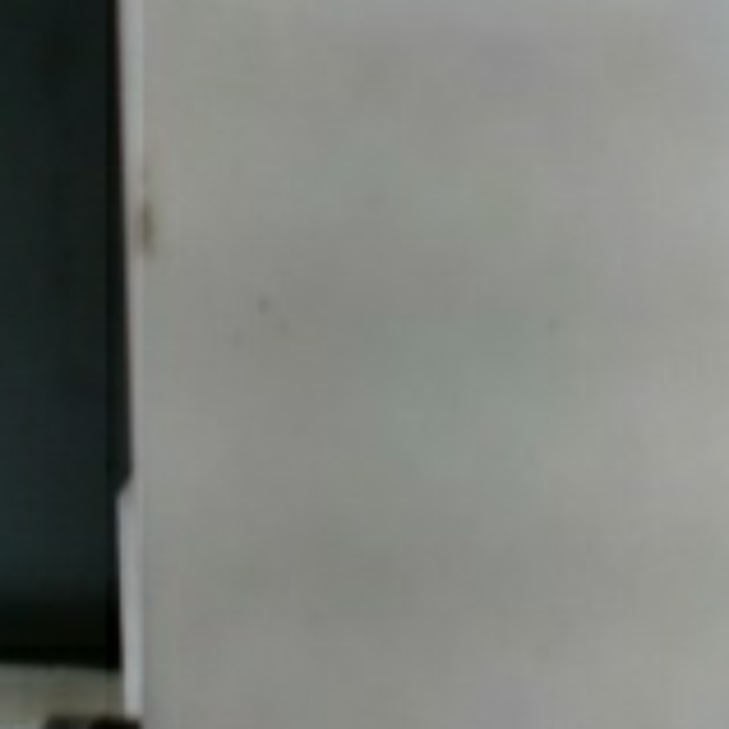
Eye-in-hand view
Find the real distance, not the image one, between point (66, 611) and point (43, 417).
Estimated: 4.0 centimeters.
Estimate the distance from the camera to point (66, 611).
Approximately 26.8 centimeters.
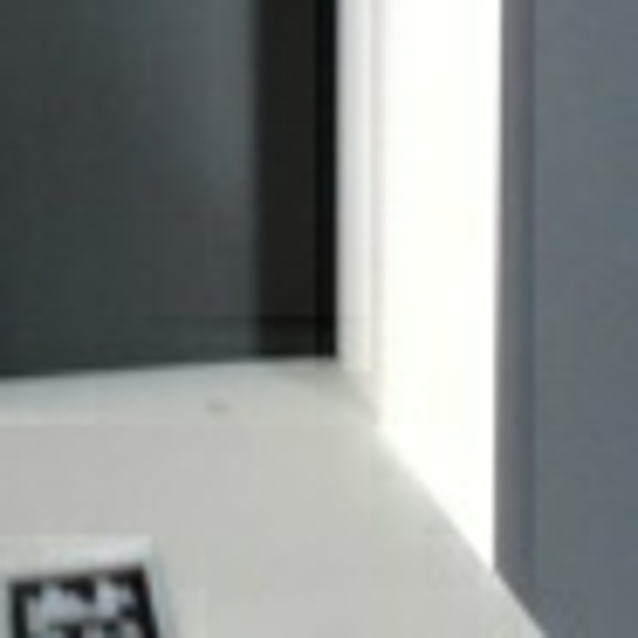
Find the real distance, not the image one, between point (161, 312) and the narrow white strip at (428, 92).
Estimated: 6.1 centimeters.
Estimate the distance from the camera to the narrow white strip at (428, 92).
Approximately 20.0 centimeters.
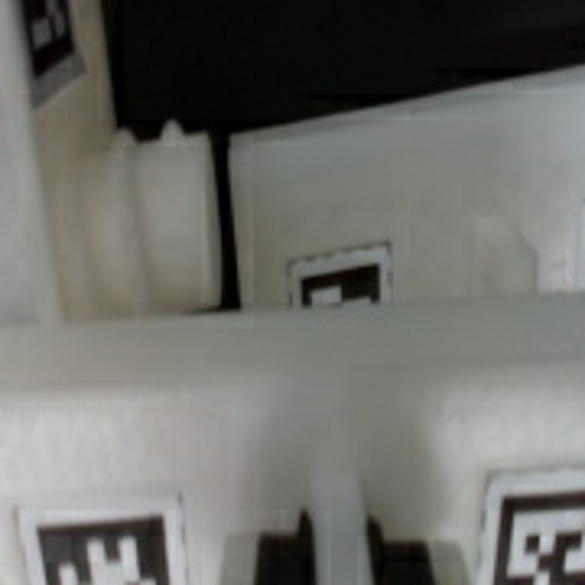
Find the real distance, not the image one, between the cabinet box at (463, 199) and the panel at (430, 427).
Estimated: 6.4 centimeters.
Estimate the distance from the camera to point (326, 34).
Approximately 12.8 centimeters.
